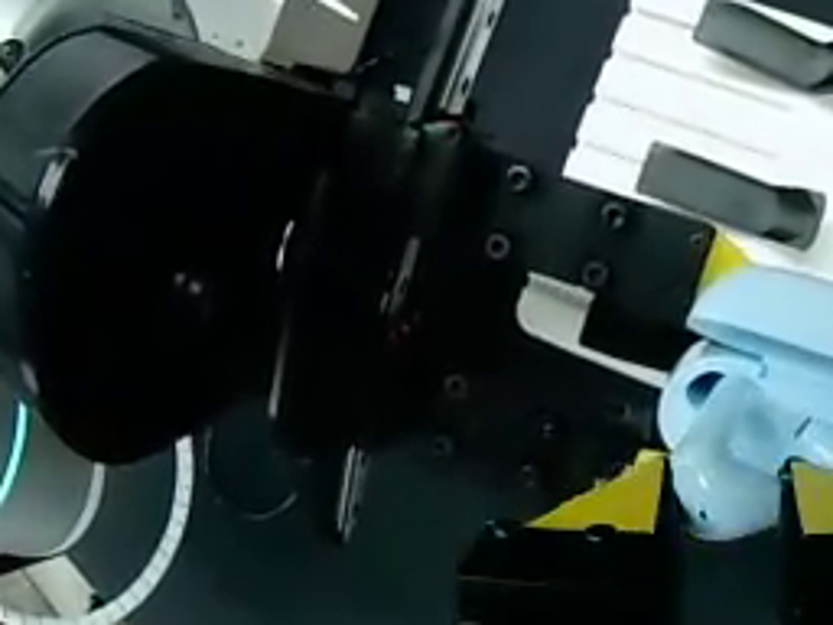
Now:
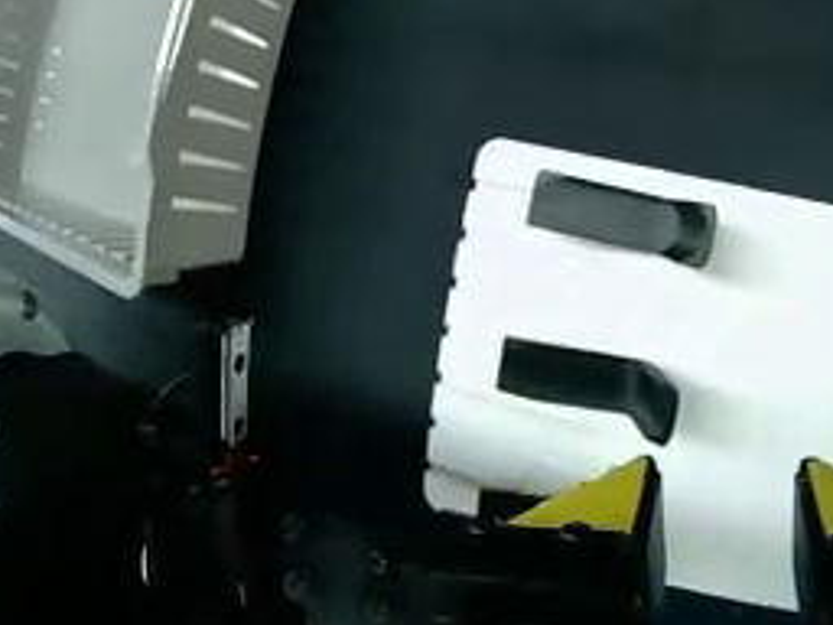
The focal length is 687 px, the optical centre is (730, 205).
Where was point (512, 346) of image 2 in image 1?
[658, 151]
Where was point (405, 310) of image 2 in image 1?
[538, 120]
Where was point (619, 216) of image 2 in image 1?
[779, 46]
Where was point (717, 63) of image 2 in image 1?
out of view
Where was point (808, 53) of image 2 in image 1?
out of view
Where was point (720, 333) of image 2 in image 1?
out of view
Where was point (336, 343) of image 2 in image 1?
hidden
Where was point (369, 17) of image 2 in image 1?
out of view
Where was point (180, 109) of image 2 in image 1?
out of view
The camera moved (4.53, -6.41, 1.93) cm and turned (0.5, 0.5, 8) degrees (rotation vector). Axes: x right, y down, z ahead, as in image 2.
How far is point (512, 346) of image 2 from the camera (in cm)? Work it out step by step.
Match in image 1: (658, 151)
Lens distortion: too large to triangulate
Depth by eye ≈ 22.9 cm
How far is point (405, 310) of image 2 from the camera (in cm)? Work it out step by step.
Match in image 1: (538, 120)
Lens distortion: too large to triangulate
Depth by eye ≈ 26.9 cm
